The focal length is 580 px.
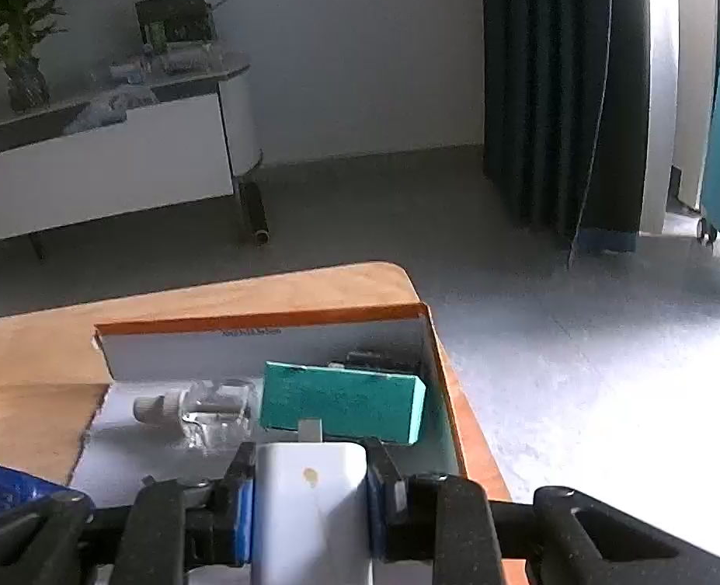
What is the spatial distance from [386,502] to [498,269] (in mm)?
1167

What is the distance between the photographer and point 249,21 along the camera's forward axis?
141.1 centimetres

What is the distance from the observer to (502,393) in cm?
89.5

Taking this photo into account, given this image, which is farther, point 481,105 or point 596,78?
point 481,105

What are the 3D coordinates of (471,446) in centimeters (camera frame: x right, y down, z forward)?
(5.9, 8.0, 29.5)

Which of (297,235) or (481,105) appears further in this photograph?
(481,105)

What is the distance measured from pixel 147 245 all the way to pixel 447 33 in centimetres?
100.0

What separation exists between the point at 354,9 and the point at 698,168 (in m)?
1.030

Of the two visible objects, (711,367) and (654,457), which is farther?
(711,367)

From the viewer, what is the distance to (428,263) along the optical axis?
4.146ft

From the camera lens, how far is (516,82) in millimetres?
1288

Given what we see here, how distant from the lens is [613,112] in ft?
3.505

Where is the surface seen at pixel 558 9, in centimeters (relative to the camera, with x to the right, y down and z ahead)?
(43.1, -59.7, 107.4)

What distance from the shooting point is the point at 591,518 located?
0.083 meters

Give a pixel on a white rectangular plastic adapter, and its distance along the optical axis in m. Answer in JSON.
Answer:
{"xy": [311, 517], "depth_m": 0.102}

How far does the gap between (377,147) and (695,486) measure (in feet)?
4.195

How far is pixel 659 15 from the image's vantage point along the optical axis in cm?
99.9

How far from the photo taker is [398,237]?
1.377 m
